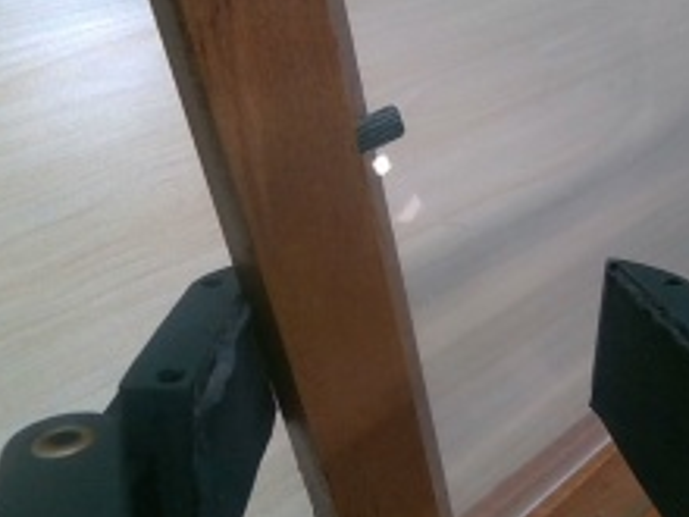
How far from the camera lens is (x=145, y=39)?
0.275 meters

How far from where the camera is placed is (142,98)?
0.839 feet

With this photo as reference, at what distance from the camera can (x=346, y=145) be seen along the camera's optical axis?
0.256 feet

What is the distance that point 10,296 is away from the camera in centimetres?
19.9

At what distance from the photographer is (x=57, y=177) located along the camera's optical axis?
8.92 inches

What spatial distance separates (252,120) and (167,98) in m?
0.200

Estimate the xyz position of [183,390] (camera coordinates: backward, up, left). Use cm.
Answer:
(-6.6, -1.3, 1.6)

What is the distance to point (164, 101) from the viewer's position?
25.6cm

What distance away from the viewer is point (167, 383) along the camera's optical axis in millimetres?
68

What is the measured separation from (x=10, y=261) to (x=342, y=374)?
6.19 inches

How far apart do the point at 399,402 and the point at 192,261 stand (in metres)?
0.143

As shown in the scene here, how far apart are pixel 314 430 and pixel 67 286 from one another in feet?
0.476

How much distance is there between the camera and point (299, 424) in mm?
84

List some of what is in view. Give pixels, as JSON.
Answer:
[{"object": "glass", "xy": [646, 83]}]

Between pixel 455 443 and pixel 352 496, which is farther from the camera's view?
pixel 455 443

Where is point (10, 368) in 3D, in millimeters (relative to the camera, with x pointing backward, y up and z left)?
(-186, -30, 90)

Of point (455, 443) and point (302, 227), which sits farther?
point (455, 443)

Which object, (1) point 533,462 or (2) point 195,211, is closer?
(1) point 533,462
